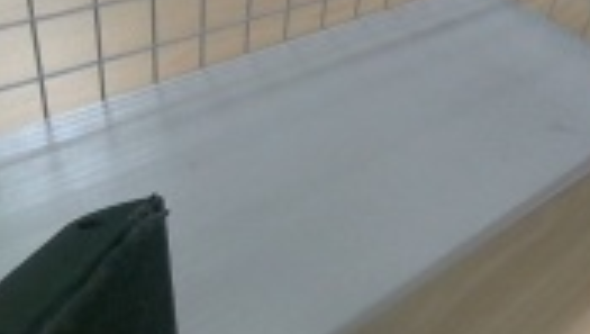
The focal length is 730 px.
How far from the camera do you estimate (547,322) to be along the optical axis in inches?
10.92

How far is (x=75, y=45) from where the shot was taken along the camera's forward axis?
0.394m

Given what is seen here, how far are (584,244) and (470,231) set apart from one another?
0.061m

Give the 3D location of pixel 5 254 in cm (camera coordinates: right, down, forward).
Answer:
(-10.0, 3.1, 26.9)

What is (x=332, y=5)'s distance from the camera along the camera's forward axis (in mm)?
452

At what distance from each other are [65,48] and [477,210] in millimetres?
225

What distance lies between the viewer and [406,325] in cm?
27.0

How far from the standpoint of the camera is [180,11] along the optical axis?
17.02 inches

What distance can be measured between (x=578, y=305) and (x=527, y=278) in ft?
0.075

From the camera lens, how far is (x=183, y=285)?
265 mm

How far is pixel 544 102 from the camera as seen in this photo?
37.3cm

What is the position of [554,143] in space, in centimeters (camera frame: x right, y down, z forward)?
(12.7, -1.2, 34.7)

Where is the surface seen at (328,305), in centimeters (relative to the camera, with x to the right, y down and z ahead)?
(1.3, 4.9, 26.1)

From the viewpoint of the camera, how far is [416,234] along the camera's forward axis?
29.1 centimetres

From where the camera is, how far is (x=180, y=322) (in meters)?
0.253
